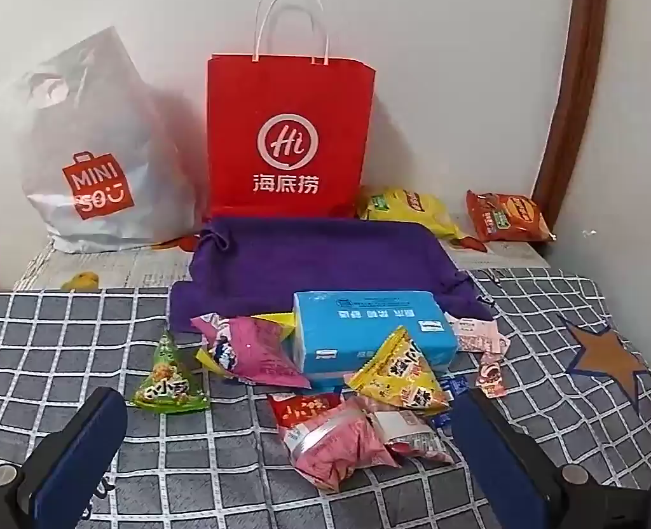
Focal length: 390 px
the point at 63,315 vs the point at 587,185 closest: The point at 63,315.
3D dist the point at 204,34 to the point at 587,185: 0.765 meters.
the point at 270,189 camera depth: 0.568 meters.
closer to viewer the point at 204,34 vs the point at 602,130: The point at 204,34.
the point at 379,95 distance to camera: 0.623 meters.
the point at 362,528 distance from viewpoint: 0.246 meters.
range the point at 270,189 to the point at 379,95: 0.256 meters.
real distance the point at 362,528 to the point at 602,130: 0.788 meters.
